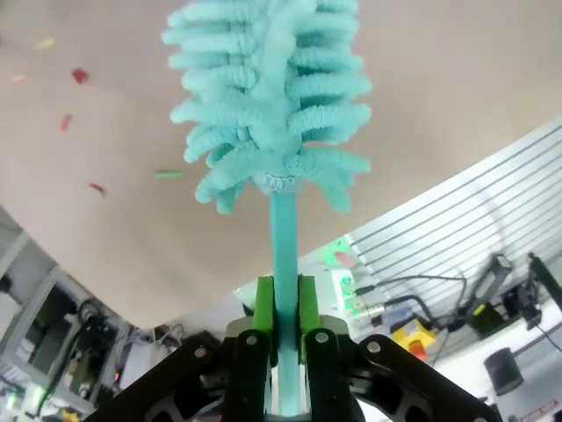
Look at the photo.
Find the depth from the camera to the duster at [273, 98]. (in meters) about 0.093 m
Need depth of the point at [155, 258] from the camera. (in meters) about 0.365 m
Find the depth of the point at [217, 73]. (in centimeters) about 9.3 cm
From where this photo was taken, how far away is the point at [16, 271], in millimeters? about 1683 mm
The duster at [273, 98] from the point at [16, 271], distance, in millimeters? about 2519 mm
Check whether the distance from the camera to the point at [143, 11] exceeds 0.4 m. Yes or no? no
